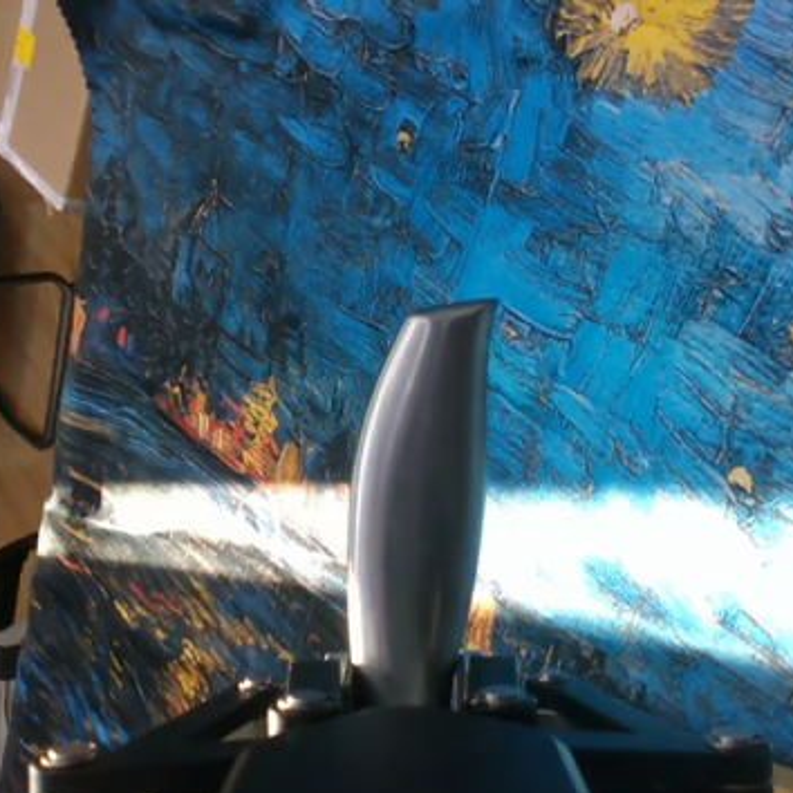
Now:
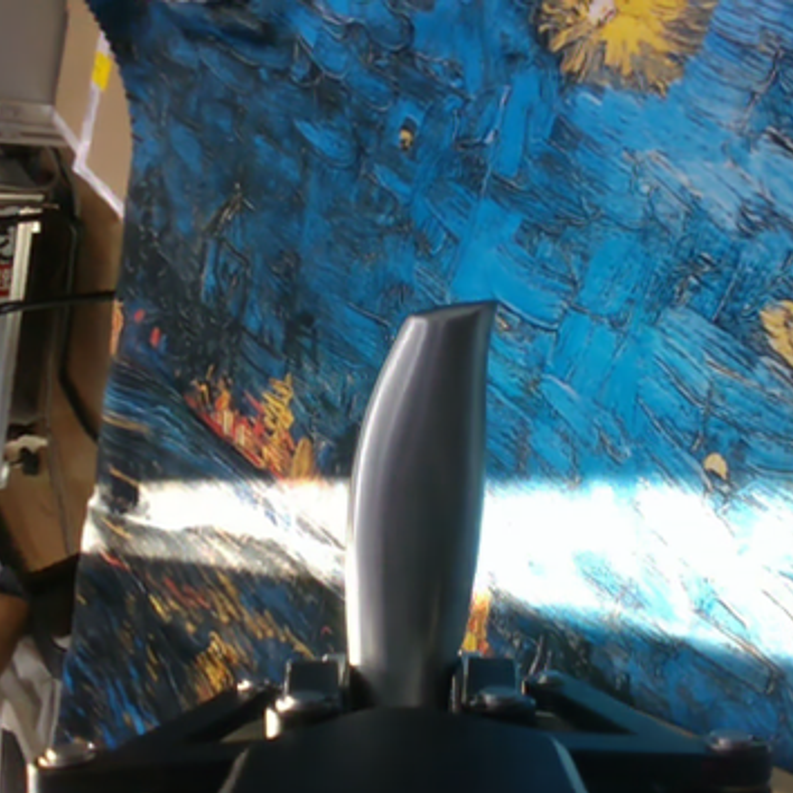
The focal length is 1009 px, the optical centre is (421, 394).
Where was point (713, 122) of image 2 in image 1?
[741, 135]
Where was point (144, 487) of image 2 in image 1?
[107, 490]
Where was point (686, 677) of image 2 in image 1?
[705, 688]
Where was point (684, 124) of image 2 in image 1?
[710, 136]
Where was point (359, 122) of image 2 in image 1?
[352, 121]
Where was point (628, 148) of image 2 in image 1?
[649, 158]
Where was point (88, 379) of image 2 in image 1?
[5, 365]
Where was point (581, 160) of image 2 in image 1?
[598, 168]
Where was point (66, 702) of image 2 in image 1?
[18, 708]
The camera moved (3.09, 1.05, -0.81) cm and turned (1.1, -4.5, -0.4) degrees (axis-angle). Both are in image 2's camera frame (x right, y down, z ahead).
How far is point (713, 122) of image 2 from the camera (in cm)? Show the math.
In image 1: (741, 135)
Lens distortion: small
Corrected for the turn = (741, 135) rotated by (-1.1, 4.5, 0.4) degrees = (831, 151)
Parallax in x = 831 - 713 = 118 px
Pixels from centre = 831 - 421 = 410 px
Depth = (focal length * move right - pixels from centre * move ahead) / parallax = (1009 * 3.09 - 410 * (-0.81)) / 118 = (3117.81 - (-332.1)) / 118 = 3449.91 / 118 = 29.2 cm
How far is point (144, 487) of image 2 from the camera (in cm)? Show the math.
In image 1: (107, 490)
Lens distortion: small
Corrected for the turn = (107, 490) rotated by (-1.1, 4.5, 0.4) degrees = (191, 505)
Parallax in x = 191 - 144 = 47 px
Pixels from centre = 191 - 421 = -230 px
Depth = (focal length * move right - pixels from centre * move ahead) / parallax = (1009 * 3.09 - (-230) * (-0.81)) / 47 = (3117.81 - 186.3) / 47 = 2931.51 / 47 = 62.4 cm
